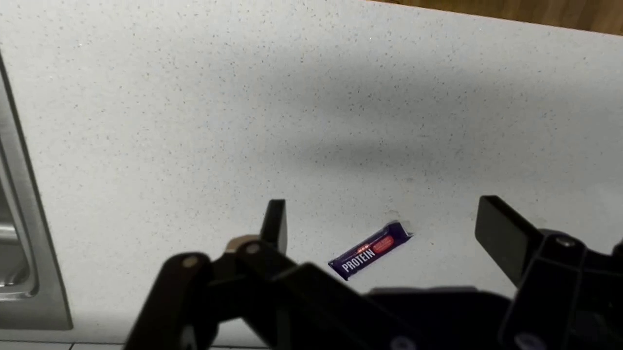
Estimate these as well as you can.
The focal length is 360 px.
Distance of the bar at column 371, row 250 from camera < 100 centimetres? Reply YES or NO.
YES
Distance of the point at column 302, row 195 from camera < 130 centimetres? Reply YES or NO.
YES
Distance of the point at column 580, row 45 from camera < 20 centimetres? Reply YES or NO.
NO
Distance of the point at column 196, row 163 from camera < 20 centimetres? Reply YES or NO.
NO
Distance of the point at column 104, row 282 from camera < 130 centimetres? Reply YES or NO.
YES
Distance of the point at column 104, row 153 from camera < 40 centimetres? Reply YES or NO.
NO
closer to camera: the point at column 253, row 78 or the point at column 604, row 139?
the point at column 253, row 78
